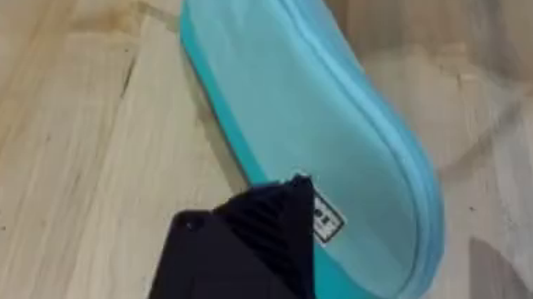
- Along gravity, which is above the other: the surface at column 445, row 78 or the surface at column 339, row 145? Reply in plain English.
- The surface at column 339, row 145 is higher.
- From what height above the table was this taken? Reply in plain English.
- The camera is at 26.4cm.
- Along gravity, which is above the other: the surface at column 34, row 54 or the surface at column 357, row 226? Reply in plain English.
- It's the surface at column 357, row 226.
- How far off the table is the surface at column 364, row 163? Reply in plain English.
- It's 7.5cm up.
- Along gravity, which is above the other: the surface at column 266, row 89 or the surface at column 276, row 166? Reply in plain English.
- The surface at column 266, row 89 is higher.
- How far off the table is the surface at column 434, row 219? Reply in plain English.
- Its height is 6.7cm.
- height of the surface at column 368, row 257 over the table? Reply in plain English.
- Its height is 4.0cm.
